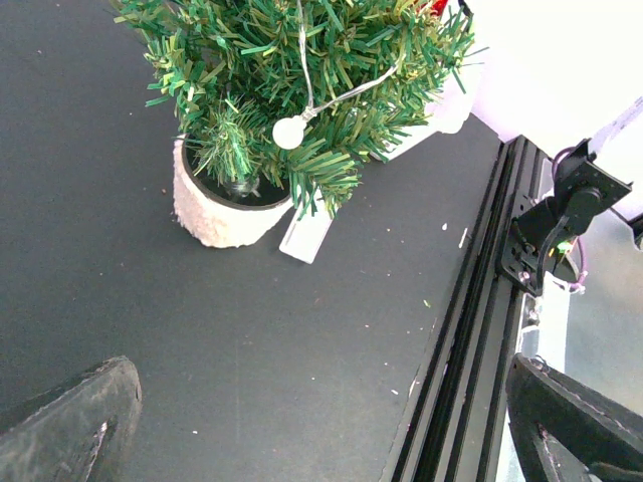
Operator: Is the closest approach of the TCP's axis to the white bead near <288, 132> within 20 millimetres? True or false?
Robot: False
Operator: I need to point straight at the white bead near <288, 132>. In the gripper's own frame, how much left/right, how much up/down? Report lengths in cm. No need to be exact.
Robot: Left 2 centimetres and up 4 centimetres
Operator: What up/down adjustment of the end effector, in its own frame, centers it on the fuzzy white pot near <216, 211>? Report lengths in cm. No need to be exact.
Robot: Down 3 centimetres
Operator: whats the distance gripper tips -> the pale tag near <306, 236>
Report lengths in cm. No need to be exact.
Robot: About 30 centimetres
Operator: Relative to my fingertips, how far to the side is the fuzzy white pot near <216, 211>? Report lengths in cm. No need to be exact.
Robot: Left 8 centimetres
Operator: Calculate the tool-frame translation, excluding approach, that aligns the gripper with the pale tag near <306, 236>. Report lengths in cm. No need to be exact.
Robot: Left 2 centimetres and down 9 centimetres
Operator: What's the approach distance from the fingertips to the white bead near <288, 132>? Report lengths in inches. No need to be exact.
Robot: About 5 inches
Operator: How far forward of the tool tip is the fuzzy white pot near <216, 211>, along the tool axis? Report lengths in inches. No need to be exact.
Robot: About 8 inches
